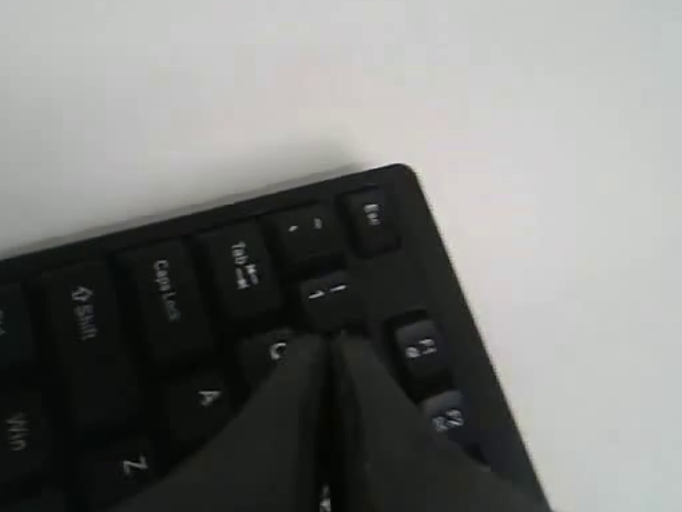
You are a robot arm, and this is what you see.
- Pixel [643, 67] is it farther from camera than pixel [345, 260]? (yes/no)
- yes
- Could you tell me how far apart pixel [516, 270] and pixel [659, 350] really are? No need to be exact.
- about 5 cm
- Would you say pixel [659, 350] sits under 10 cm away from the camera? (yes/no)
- no
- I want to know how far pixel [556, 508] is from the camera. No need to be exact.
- about 19 cm
